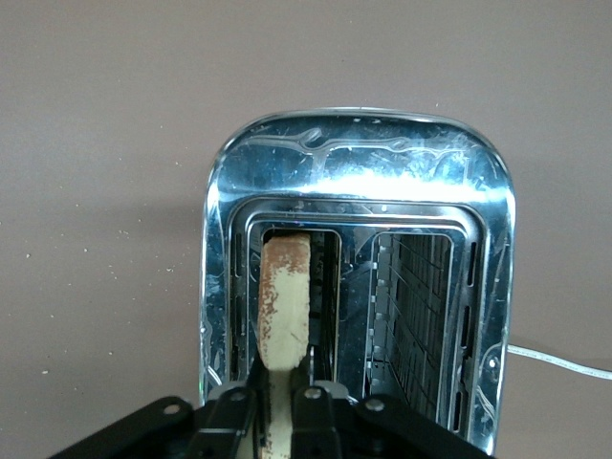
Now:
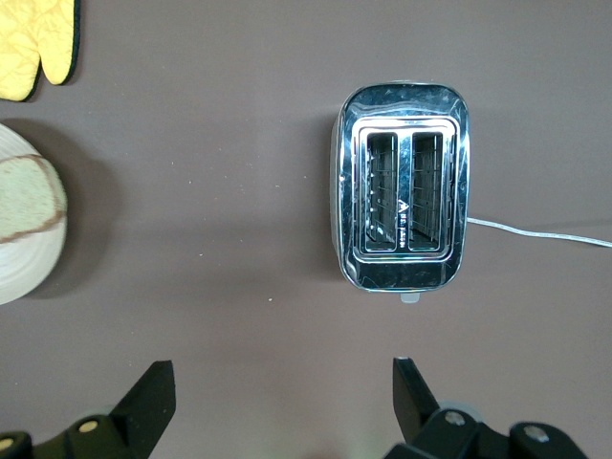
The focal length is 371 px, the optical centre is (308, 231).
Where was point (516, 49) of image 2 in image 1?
[591, 57]
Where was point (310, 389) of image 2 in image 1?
out of view
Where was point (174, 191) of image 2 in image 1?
[6, 266]
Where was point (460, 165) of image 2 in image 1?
[488, 318]
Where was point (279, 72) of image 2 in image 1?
[179, 80]
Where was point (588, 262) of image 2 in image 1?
out of view
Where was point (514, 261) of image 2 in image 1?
[568, 417]
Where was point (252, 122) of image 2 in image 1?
[133, 162]
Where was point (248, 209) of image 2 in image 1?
[123, 303]
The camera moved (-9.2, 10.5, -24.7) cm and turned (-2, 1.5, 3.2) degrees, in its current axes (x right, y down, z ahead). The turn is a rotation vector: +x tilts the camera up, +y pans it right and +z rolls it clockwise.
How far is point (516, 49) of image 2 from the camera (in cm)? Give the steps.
Same point in image 1: (591, 57)
Lens distortion: small
With the camera's turn undone = (591, 57) rotated by (2, -1.5, -3.2) degrees = (570, 29)
Shift in x = 570 - 516 = 54 px
Pixels from centre = 570 - 308 = 262 px
Depth = (focal length * move right - pixels from centre * move ahead) / shift = (371 * (-9.2) - 262 * (-24.7)) / 54 = (-3413.2 - (-6471.4)) / 54 = 3058.2 / 54 = 56.6 cm
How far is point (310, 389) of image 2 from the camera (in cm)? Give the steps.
Same point in image 1: out of view, so can't triangulate
Estimated depth ≈ 66.3 cm
